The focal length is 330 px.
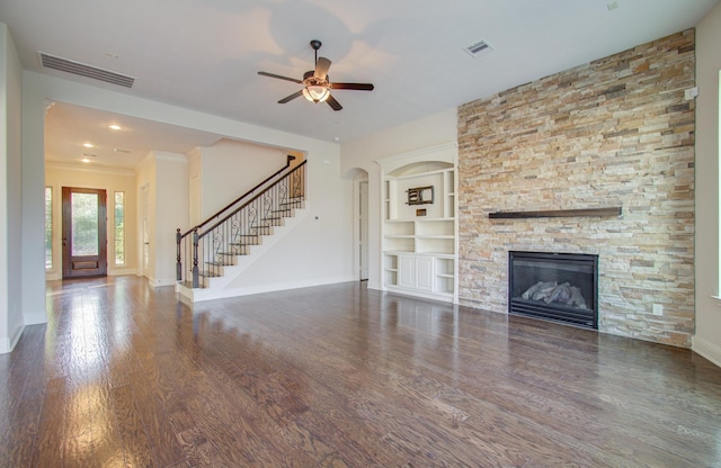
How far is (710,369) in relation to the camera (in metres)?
3.09

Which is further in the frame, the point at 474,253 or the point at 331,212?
the point at 331,212

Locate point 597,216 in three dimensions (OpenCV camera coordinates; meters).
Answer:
(3.06, -0.23, 4.23)

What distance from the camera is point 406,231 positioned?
728 centimetres

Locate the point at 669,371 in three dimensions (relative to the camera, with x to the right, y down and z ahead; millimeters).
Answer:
(2863, 1278, 3035)

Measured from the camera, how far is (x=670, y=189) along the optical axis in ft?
12.3

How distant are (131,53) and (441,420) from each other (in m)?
5.15

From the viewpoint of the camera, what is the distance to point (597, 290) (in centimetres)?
427

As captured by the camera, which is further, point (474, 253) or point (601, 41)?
point (474, 253)

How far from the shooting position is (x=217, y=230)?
7.68 metres

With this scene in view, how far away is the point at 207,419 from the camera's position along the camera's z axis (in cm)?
226

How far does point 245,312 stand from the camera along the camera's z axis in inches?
208

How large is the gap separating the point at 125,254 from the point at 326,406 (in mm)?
10198

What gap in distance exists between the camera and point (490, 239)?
539cm

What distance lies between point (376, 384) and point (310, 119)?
5.17m

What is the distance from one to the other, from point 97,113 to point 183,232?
3.61 m

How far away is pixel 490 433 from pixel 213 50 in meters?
4.71

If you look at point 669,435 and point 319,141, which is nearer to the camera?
point 669,435

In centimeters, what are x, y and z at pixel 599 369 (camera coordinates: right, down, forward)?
(225, 128, 309)

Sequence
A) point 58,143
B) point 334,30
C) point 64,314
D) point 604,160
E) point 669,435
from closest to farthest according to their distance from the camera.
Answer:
point 669,435, point 334,30, point 604,160, point 64,314, point 58,143

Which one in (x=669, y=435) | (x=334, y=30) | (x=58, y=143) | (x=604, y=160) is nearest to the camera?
(x=669, y=435)

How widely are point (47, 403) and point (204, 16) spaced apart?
368cm

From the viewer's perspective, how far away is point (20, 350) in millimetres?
3541
